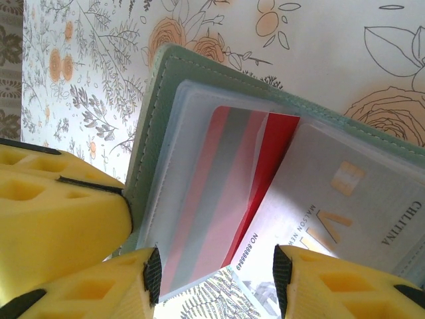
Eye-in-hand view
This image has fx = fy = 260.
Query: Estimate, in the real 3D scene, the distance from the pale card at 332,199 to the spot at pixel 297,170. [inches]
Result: approx 0.7 in
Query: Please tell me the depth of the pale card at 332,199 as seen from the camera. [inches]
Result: 4.0 in, roughly.
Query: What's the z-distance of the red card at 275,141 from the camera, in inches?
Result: The depth is 4.4 in.
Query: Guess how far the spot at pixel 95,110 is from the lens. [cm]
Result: Depth: 25.5 cm.
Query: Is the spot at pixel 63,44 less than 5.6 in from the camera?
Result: No.
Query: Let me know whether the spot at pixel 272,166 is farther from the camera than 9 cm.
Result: Yes.
